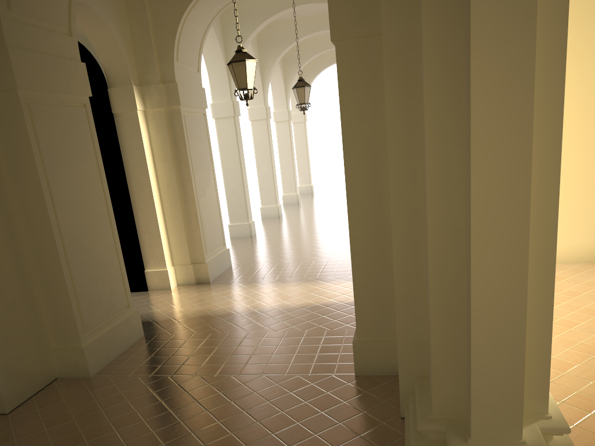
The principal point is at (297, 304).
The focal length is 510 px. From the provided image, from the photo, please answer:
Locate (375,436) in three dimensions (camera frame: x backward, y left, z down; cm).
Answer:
(-475, -73, 124)

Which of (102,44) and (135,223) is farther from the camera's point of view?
(135,223)

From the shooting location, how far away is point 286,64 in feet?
69.9

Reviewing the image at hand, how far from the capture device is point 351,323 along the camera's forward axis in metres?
7.67

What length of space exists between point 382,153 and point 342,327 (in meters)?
3.01

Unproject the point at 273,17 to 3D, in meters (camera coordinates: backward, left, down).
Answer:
(-13.92, 0.66, -7.86)

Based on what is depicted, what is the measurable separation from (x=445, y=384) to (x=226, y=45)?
13379 mm

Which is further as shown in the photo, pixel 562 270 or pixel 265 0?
pixel 265 0

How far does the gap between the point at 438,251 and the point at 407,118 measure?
1.22m

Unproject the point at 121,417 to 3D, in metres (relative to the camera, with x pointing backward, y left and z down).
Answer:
(-5.62, 1.95, 1.25)

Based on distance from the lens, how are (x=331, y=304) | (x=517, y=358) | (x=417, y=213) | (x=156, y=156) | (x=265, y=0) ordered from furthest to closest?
(x=265, y=0)
(x=156, y=156)
(x=331, y=304)
(x=417, y=213)
(x=517, y=358)

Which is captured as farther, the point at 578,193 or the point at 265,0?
the point at 265,0

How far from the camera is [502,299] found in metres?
3.34

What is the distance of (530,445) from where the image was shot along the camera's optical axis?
3.60m

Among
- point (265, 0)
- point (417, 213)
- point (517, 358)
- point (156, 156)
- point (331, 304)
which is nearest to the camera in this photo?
point (517, 358)

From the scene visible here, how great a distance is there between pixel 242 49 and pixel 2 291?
16.3 feet

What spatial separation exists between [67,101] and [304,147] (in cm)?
2036

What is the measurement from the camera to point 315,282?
33.0 ft

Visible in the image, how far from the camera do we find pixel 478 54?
2.92 metres

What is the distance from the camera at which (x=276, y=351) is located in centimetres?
693

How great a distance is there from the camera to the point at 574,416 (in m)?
4.72

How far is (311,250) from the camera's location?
13.0 m

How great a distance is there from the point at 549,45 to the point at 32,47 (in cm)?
565
